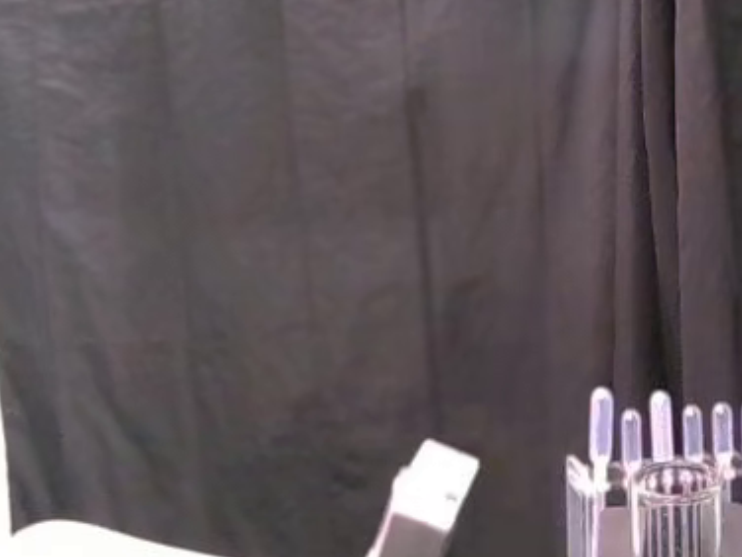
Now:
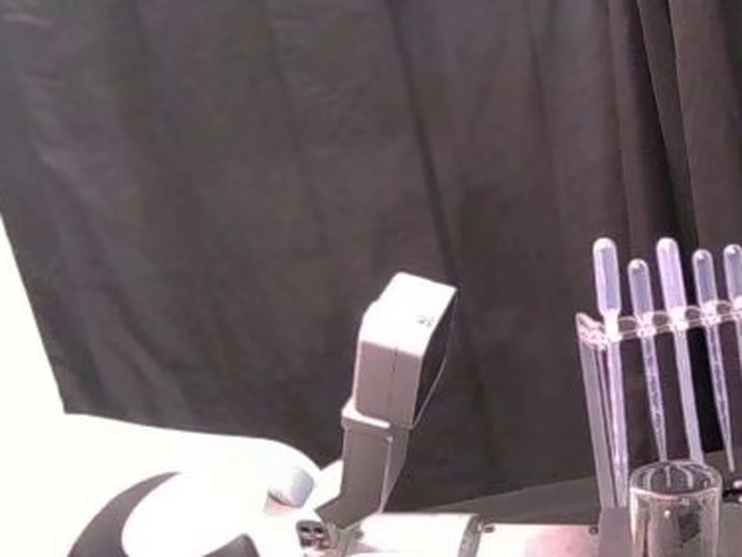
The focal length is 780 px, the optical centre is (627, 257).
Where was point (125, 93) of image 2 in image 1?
[140, 166]
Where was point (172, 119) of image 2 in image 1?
[182, 195]
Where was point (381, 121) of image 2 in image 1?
[386, 220]
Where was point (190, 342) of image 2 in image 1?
[162, 416]
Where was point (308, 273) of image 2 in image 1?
[292, 360]
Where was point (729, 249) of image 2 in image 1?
[718, 409]
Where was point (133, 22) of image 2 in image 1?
[160, 101]
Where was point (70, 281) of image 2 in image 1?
[50, 342]
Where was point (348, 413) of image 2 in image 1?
out of view
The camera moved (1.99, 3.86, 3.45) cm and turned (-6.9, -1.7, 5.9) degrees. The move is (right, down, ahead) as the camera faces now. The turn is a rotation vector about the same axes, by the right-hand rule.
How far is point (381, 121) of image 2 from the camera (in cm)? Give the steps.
Match in image 1: (386, 220)
Lens distortion: small
Without the rotation = (386, 220) rotated by (6.9, 1.7, -5.9) degrees = (401, 150)
Shift in y = 150 - 121 = 29 px
Pixels from centre = 150 - 257 = -107 px
Depth = (focal length * move down - pixels from centre * move ahead) / shift = (780 * 3.86 - (-107) * 3.45) / 29 = (3010.8 - (-369.15)) / 29 = 3379.95 / 29 = 116.5 cm
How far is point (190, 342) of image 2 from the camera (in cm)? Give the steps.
Match in image 1: (162, 416)
Lens distortion: small
Without the rotation = (162, 416) rotated by (6.9, 1.7, -5.9) degrees = (215, 362)
Shift in x = 215 - 190 = 25 px
Pixels from centre = 215 - 627 = -412 px
Depth = (focal length * move right - pixels from centre * move ahead) / shift = (780 * 1.99 - (-412) * 3.45) / 25 = (1552.2 - (-1421.4)) / 25 = 2973.6 / 25 = 118.9 cm
